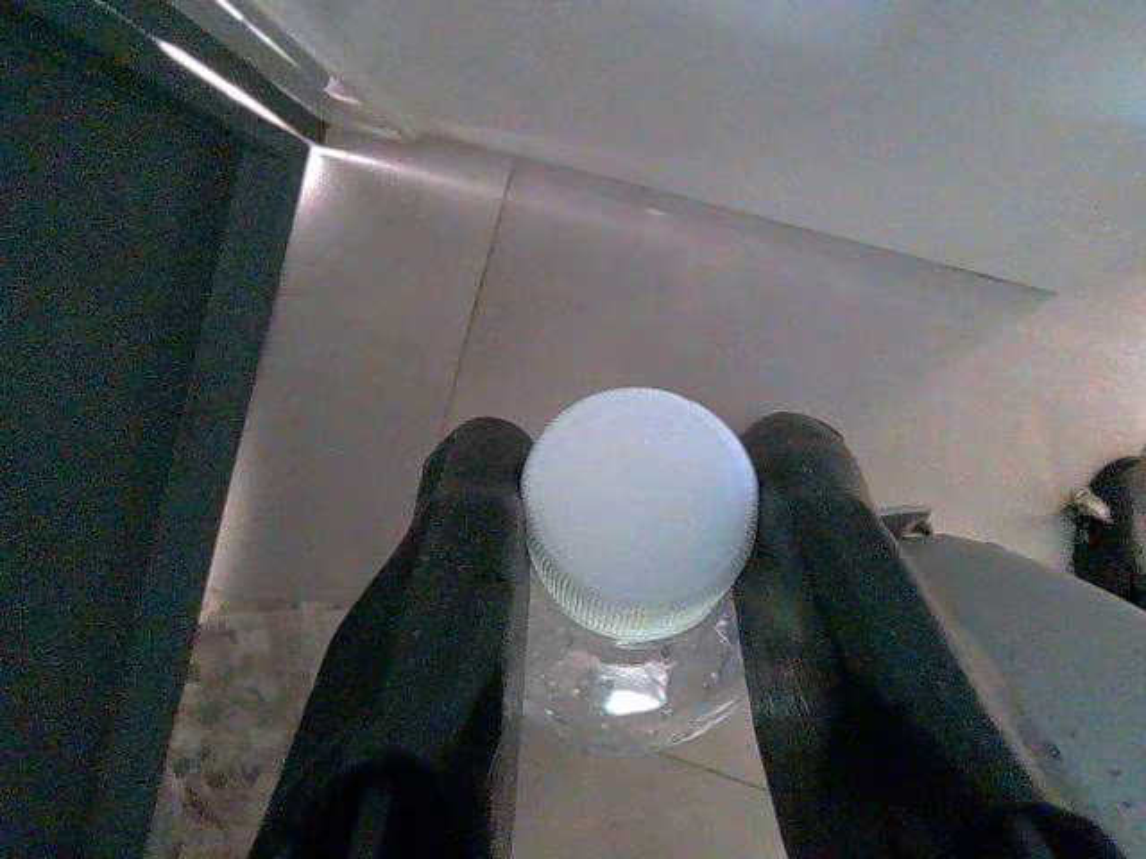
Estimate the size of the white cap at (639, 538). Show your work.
Physical size ≈ 3.1 cm
Opposite edges: (639, 389), (639, 639)
Size in pixels = 639 - 389 = 250 px
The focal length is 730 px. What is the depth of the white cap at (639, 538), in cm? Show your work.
Depth = focal length · physical size / size in pixels = 730 · 3.1 / 250 = 9.1 cm
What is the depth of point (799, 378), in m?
0.617
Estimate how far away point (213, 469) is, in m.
0.674
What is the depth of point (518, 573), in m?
0.073
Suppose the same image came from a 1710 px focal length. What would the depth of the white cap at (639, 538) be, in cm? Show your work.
Depth = focal length · physical size / size in pixels = 1710 · 3.1 / 250 = 21.2 cm
